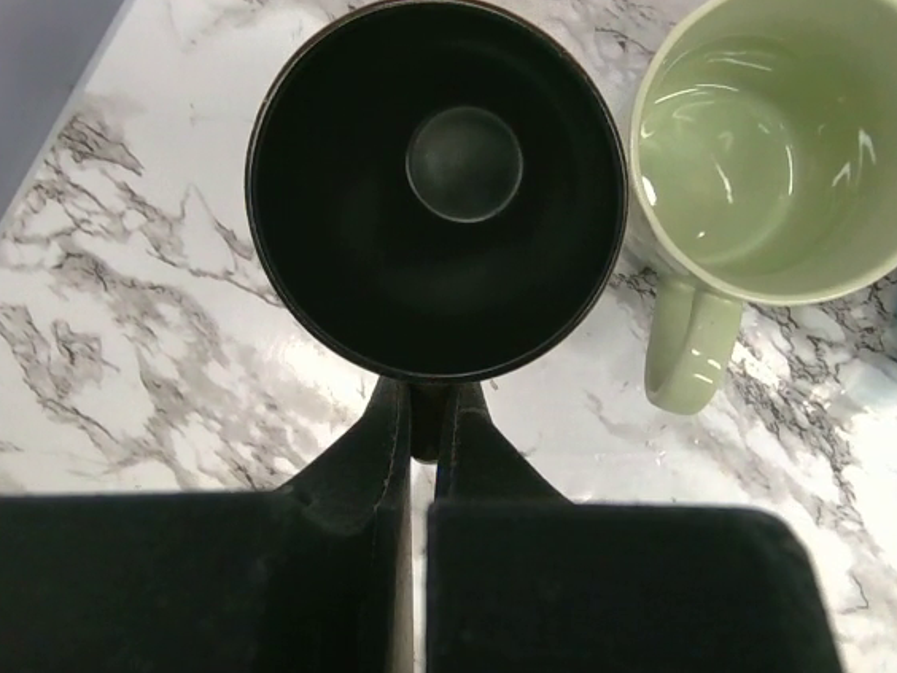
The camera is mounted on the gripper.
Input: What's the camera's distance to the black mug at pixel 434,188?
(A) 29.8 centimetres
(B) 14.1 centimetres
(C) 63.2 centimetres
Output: (B)
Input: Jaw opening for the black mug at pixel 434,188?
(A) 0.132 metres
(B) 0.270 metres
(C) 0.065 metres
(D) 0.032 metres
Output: (C)
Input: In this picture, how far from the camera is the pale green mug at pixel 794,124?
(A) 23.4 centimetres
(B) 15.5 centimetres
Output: (A)
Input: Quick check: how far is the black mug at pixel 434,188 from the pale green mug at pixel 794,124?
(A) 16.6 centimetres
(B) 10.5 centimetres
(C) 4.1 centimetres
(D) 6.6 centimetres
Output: (A)
